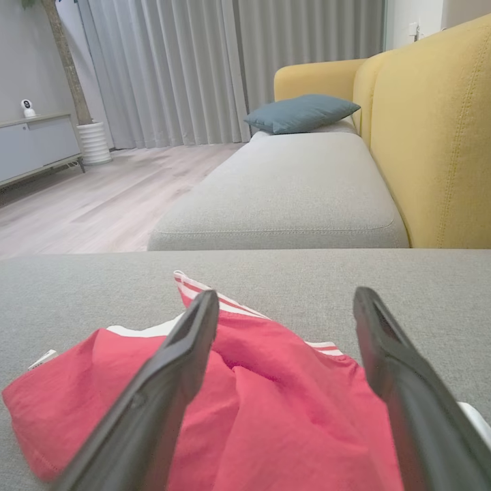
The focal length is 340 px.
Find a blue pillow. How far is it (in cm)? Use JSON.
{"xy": [297, 114], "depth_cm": 166.2}
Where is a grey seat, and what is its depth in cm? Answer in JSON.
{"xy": [294, 195], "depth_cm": 76.3}
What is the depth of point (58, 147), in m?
2.717
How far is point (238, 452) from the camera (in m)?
0.173
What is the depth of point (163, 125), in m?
3.834
